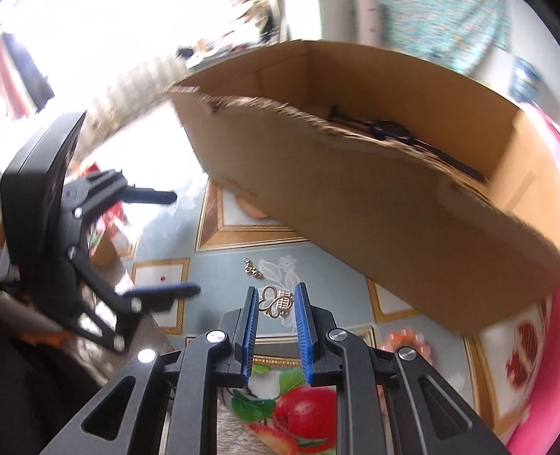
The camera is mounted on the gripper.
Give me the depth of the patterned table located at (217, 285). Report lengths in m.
Close to 0.166 metres.
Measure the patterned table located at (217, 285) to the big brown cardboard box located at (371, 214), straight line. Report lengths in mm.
Best guess: 121 millimetres.
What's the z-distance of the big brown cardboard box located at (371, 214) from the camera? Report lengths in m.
Around 0.102 metres.
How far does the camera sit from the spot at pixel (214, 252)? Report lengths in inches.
Roughly 7.2 inches.
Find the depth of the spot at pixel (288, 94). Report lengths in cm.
27.5 centimetres.
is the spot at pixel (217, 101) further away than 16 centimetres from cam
No.
